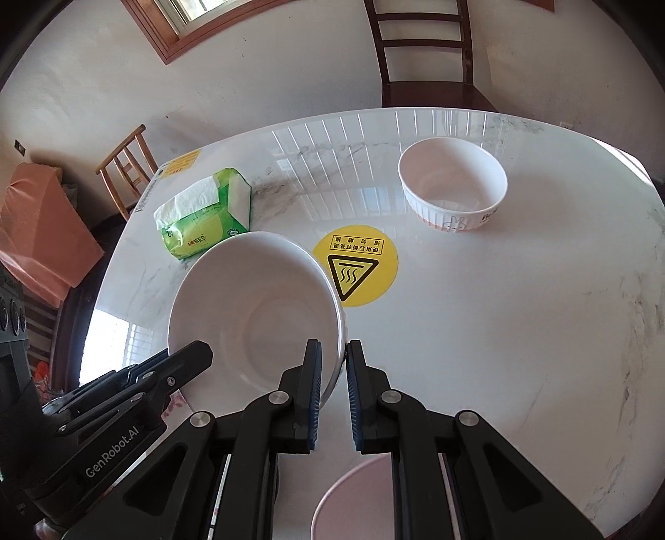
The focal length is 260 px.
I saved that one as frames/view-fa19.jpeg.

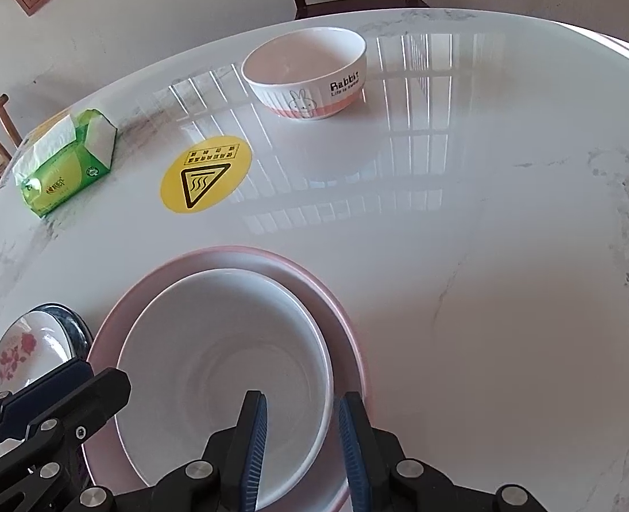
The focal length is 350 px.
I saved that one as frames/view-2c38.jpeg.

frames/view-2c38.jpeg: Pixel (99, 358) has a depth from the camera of 14.9 cm.
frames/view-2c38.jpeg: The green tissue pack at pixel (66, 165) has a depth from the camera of 34.0 cm.
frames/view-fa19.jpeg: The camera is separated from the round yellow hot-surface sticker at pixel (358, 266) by 27.2 cm.
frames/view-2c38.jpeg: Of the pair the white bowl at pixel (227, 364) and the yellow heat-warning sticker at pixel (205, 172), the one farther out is the yellow heat-warning sticker.
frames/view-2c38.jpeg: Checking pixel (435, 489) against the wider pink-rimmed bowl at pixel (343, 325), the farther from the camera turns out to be the wider pink-rimmed bowl at pixel (343, 325).
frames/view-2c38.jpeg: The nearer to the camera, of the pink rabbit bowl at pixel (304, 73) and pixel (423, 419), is pixel (423, 419).
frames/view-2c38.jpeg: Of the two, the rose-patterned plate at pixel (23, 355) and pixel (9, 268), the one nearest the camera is the rose-patterned plate at pixel (23, 355).
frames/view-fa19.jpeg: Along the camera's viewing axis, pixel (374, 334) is 23.9 cm out.
